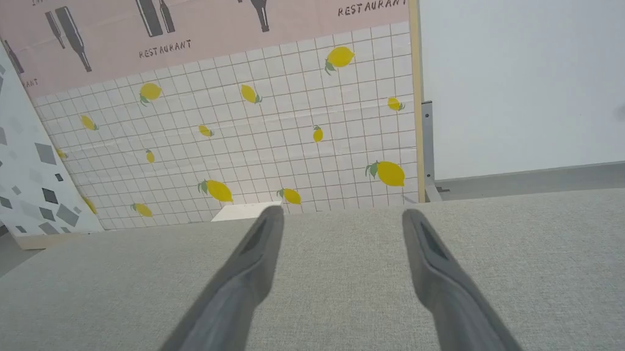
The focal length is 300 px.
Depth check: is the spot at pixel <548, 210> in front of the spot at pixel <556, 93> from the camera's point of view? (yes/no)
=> Yes.
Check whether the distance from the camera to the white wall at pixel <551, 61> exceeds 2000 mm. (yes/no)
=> No.
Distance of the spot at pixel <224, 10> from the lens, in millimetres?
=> About 829 mm.
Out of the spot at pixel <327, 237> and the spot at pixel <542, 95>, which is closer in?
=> The spot at pixel <327, 237>.
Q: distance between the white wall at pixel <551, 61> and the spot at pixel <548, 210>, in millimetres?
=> About 796 mm.
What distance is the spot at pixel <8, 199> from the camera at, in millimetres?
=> About 1308 mm.
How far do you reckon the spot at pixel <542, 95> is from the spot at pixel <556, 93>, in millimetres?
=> About 40 mm.
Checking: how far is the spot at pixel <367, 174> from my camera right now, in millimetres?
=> About 932 mm.
